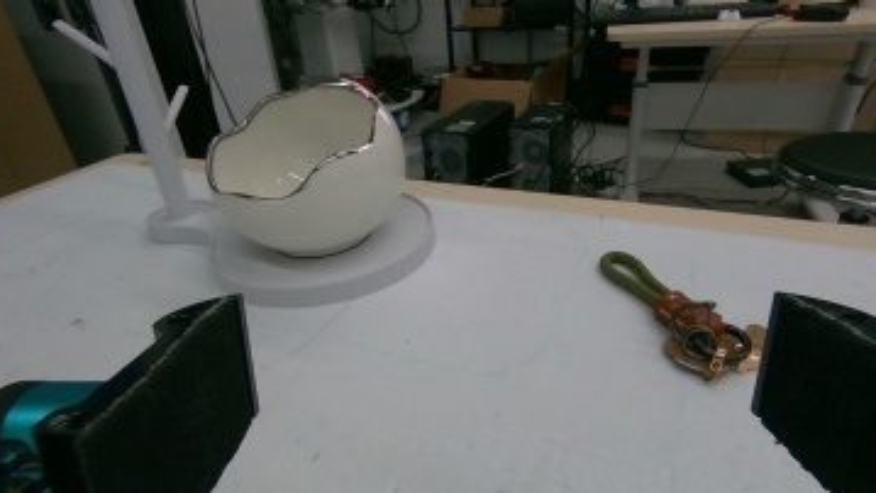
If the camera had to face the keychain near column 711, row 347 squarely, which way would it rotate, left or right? right
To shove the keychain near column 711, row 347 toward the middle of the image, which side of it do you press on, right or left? right
